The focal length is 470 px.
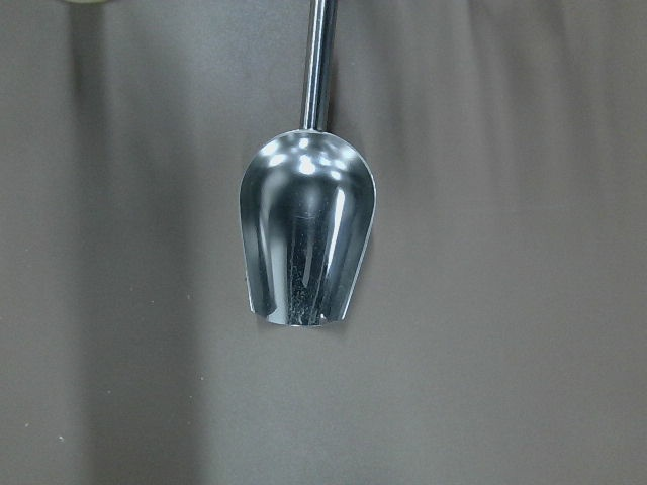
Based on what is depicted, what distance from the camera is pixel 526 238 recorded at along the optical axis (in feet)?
1.248

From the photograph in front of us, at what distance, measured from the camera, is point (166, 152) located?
361mm

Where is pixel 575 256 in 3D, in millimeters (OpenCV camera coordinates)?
(206, 12, 383)

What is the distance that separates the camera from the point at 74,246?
354 mm

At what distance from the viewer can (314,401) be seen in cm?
36.6

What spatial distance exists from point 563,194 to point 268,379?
28.1 centimetres

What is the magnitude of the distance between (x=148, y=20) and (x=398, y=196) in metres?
0.239

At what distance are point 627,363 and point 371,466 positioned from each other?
0.227m

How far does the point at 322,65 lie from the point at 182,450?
303mm

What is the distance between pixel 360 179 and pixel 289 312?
112 mm

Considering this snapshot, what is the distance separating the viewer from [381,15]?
37.5 centimetres

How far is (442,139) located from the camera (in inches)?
14.83

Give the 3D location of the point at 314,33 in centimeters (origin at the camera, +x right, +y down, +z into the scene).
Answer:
(-0.7, -14.2, 32.0)

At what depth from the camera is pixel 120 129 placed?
1.176ft

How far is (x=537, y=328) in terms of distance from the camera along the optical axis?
1.246 feet

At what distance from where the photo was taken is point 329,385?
36.7 cm

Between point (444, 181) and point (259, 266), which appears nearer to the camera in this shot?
point (259, 266)

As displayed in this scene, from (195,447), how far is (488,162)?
0.322 m

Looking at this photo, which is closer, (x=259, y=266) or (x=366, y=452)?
(x=259, y=266)

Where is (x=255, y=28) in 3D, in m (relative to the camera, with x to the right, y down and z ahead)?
(-0.055, -0.167, 0.368)
